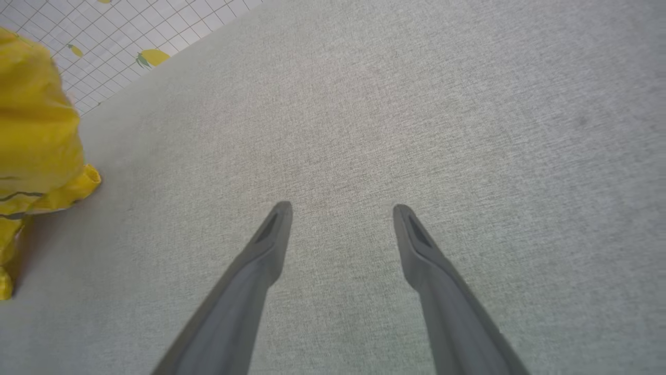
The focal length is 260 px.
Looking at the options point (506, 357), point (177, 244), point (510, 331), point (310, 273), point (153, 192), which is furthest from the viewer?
point (153, 192)

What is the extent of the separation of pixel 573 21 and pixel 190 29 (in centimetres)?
96.9

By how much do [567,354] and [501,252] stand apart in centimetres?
4.9

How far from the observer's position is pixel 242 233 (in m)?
0.181

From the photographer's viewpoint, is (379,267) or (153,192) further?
(153,192)

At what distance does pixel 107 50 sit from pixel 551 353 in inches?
47.73

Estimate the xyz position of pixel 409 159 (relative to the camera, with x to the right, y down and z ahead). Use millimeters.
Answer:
(46, -16, 156)

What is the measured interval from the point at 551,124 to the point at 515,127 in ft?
0.057

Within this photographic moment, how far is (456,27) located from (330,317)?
0.703ft

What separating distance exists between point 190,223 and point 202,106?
128mm

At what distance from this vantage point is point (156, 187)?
0.771 ft

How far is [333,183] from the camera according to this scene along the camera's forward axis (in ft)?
0.553

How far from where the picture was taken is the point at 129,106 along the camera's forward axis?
1.139ft

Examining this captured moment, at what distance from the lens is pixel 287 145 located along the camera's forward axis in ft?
0.637

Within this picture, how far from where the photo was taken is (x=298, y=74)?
0.224 meters

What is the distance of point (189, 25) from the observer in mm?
792

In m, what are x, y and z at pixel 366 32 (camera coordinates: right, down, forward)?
(0.028, -0.130, 0.216)

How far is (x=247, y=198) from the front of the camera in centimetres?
19.0

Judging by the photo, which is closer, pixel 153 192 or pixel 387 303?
pixel 387 303

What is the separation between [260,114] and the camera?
0.722ft

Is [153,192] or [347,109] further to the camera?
[153,192]

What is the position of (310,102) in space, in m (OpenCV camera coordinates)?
(-0.018, -0.066, 0.203)

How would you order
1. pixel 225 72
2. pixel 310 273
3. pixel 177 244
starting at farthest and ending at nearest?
pixel 225 72, pixel 177 244, pixel 310 273
